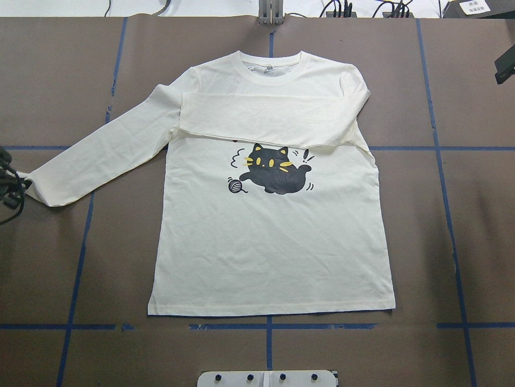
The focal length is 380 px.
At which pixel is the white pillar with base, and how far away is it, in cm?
(267, 378), 69.8 cm
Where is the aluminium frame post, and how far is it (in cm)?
(270, 12), 99.0 cm
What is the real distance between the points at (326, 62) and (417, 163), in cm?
35.2
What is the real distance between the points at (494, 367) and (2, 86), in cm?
129.0
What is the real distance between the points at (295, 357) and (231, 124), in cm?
54.3
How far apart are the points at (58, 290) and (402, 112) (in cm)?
87.8
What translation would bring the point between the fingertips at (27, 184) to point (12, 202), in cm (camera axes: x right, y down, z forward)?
3.7, 3.4, -9.5
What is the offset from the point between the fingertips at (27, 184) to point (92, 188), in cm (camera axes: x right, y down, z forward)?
10.9, 0.6, 5.9
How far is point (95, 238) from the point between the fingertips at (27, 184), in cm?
17.7
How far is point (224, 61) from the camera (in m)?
0.981
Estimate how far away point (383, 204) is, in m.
0.852
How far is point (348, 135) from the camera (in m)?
0.899
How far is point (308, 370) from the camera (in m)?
0.721
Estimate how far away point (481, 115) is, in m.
0.937
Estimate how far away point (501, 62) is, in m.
0.638
